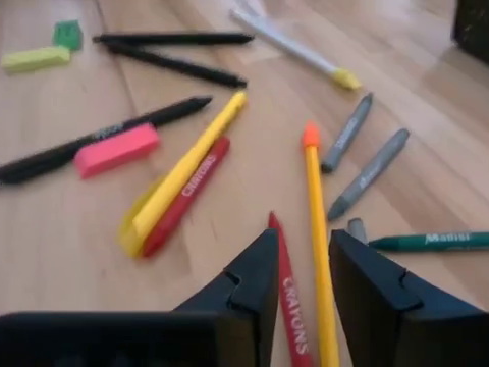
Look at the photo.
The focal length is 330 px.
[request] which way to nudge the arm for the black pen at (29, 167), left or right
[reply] left
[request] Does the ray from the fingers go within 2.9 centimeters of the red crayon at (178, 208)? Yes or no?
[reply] no
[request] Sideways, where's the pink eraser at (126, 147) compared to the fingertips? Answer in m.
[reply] left: 0.10
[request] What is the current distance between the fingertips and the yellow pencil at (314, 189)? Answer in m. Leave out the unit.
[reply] 0.07
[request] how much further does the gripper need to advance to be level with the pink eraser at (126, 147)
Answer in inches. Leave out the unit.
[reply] 4
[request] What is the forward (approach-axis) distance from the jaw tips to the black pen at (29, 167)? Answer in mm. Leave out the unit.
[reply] 85
